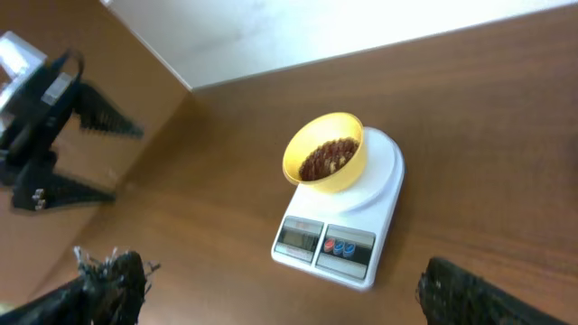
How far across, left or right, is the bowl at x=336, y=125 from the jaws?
Around 2.7 inches right.

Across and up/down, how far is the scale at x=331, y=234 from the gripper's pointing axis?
It's 2.2 inches right and 6.7 inches down.

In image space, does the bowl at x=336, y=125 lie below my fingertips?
No.

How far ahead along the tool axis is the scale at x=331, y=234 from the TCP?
Looks like 9.2 inches.

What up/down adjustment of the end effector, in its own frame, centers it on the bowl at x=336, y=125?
It's 2.3 inches down in the gripper's frame.

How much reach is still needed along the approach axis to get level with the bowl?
13.2 inches in the pointing direction.

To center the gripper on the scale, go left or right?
For the scale, it's right.

